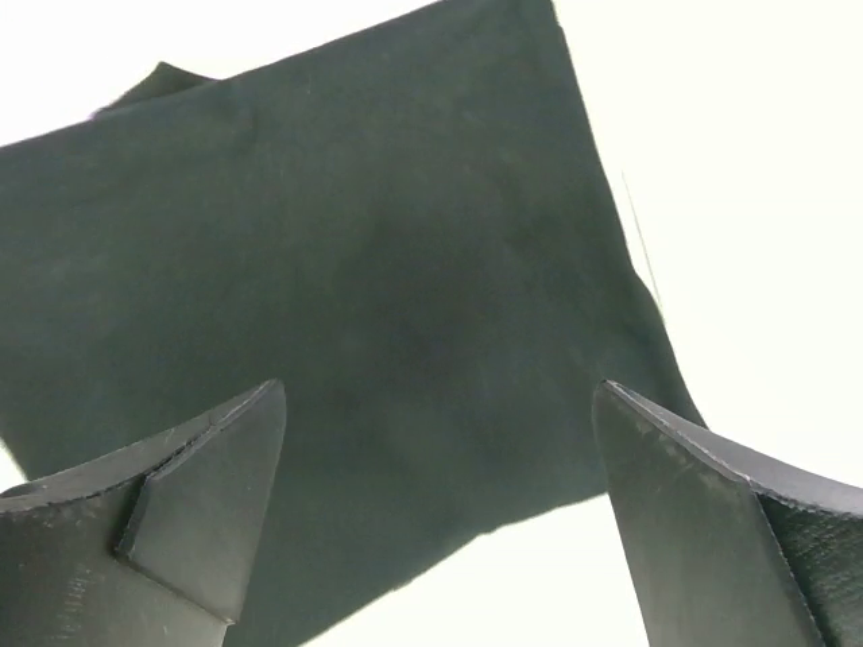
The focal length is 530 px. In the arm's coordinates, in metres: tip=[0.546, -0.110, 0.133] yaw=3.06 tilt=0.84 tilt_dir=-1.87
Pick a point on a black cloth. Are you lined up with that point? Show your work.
Black cloth: at (364, 268)
Going straight down, the gripper lands at: (393, 361)
Offset right in the image: about -0.012 m
Offset up in the image: about 0.039 m
Image right, in the arm's axes = (cos(yaw), sin(yaw)) = (cos(3.06), sin(3.06)) = (-0.997, 0.082)
Image up, in the arm's axes = (-sin(yaw), cos(yaw)) = (-0.082, -0.997)
Move = offset right * image right + offset up * image up = -0.012 * (-0.997, 0.082) + 0.039 * (-0.082, -0.997) = (0.009, -0.040) m
Goal = tip + move = (0.546, -0.110) + (0.009, -0.040) = (0.555, -0.150) m
Distance to move = sqrt(0.009^2 + (-0.040)^2) = 0.041 m
Lined up (within 0.02 m)? 0.041 >= 0.02, so no
